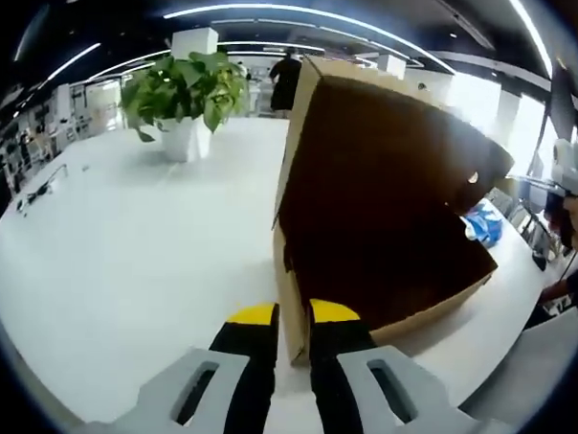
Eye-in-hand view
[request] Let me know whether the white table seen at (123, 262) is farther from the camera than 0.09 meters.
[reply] Yes
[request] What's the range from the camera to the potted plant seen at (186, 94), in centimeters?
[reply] Approximately 34.2 centimeters.
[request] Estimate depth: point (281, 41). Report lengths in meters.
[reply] Depth: 4.391 meters.
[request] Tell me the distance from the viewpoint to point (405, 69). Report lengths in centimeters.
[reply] Close to 411.8 centimeters.
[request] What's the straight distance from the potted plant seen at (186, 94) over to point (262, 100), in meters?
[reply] About 2.794 meters apart.
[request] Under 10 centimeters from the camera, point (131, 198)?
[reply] No
